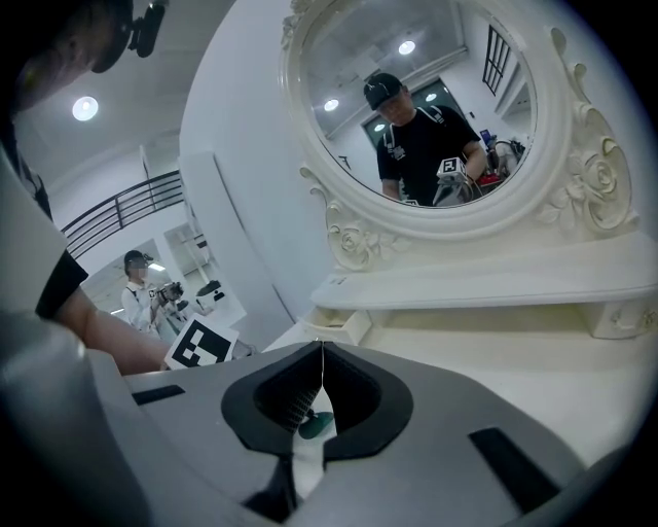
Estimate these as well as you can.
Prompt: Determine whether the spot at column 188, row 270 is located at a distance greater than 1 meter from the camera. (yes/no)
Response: Yes

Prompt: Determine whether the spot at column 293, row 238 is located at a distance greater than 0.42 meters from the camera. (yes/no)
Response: Yes

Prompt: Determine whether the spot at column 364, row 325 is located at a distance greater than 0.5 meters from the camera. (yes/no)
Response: No

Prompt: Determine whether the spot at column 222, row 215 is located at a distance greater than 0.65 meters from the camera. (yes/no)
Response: Yes

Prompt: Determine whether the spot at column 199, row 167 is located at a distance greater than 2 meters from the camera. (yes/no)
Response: No

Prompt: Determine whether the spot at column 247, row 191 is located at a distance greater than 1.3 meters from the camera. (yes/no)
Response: No

